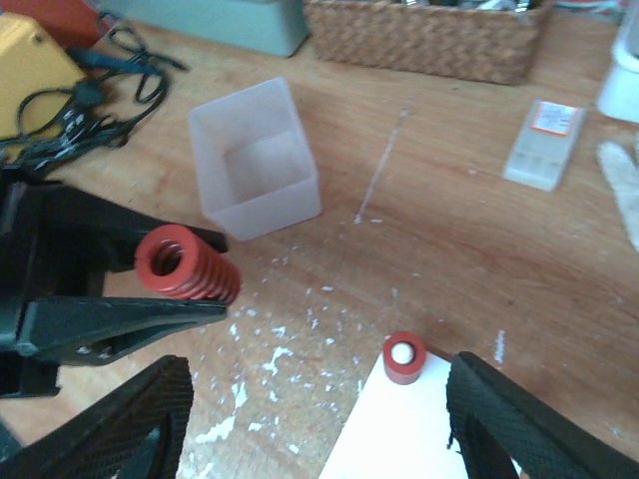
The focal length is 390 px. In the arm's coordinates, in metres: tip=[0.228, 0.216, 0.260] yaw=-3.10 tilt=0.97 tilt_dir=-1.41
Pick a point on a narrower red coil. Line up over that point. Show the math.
Narrower red coil: at (181, 273)
Going straight down, the gripper lands at: (378, 421)
Offset right in the picture ≈ -0.065 m
Offset up in the picture ≈ 0.046 m
Picture right, in the arm's axes = (cos(yaw), sin(yaw)) = (cos(-3.10), sin(-3.10)) = (-0.999, -0.042)
Picture up, in the arm's axes = (-sin(yaw), cos(yaw)) = (0.042, -0.999)
Move = offset right × picture right + offset up × picture up = -0.065 × (-0.999, -0.042) + 0.046 × (0.042, -0.999) = (0.067, -0.043) m
Goal = tip + move = (0.228, 0.216) + (0.067, -0.043) = (0.295, 0.173) m
Distance to move = √(0.067² + (-0.043)²) = 0.080 m
Lined up before the move (within 0.02 m)? 0.080 ≥ 0.02, so no
